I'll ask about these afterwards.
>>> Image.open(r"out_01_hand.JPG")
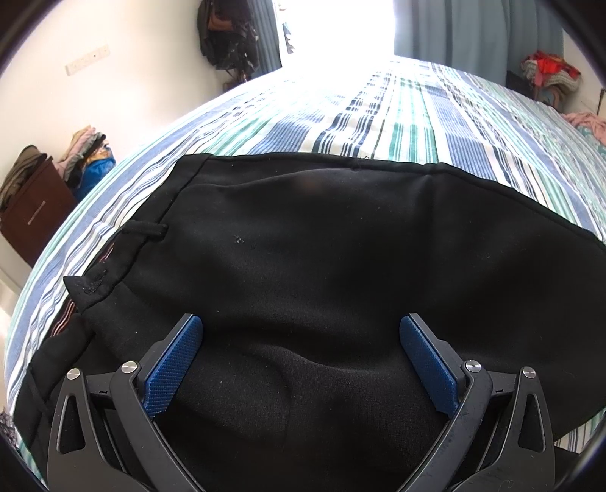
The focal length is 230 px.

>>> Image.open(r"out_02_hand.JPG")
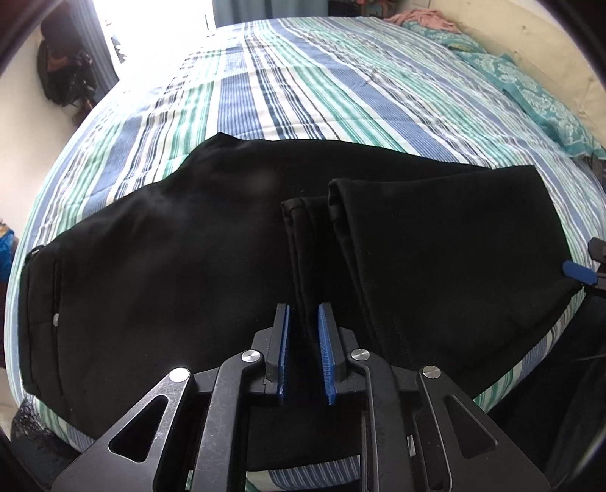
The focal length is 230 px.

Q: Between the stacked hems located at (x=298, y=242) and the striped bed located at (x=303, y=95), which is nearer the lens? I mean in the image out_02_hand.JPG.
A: the stacked hems
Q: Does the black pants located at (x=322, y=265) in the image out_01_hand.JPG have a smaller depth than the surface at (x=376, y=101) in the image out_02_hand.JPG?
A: yes
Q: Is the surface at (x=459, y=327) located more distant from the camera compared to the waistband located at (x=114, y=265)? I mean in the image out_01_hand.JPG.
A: no
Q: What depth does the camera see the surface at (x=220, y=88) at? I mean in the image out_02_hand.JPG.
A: about 32.4 cm
